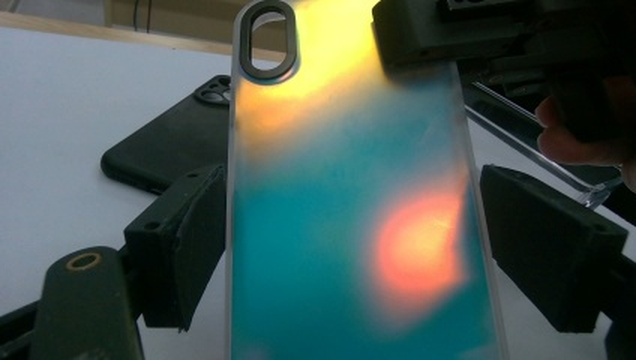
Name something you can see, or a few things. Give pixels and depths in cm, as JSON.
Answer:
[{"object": "black phone", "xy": [165, 141], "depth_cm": 20.9}]

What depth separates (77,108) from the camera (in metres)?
0.22

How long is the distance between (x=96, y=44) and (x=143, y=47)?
41 mm

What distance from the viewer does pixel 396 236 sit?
0.08 m

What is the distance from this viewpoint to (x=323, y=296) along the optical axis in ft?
0.25

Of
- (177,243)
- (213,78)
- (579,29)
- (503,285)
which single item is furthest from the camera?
(213,78)

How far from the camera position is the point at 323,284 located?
78 mm

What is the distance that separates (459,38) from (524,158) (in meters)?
0.41

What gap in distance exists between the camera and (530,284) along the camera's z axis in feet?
0.27

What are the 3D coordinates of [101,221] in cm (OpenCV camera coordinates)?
(-10.7, 2.0, 16.0)

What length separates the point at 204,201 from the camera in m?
0.08

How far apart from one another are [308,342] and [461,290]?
0.04 meters

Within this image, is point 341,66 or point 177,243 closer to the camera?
point 177,243

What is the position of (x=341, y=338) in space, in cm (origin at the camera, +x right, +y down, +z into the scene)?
(0.5, 3.6, 7.4)

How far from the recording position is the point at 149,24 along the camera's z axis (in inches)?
54.68

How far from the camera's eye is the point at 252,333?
0.07 meters

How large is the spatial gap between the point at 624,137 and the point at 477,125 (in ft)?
1.14

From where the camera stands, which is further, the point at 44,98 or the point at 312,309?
the point at 44,98
